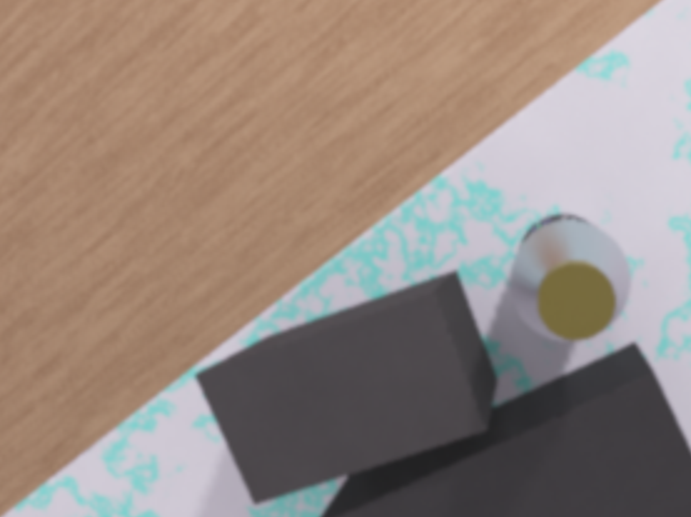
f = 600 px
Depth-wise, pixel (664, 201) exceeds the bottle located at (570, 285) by 13.3 cm.
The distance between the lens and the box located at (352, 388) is 32.8 cm.
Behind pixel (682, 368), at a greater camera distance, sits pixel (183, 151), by 98.3 cm.
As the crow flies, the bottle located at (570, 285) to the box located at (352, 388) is 15.2 cm.
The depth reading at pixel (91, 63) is 137.0 cm.
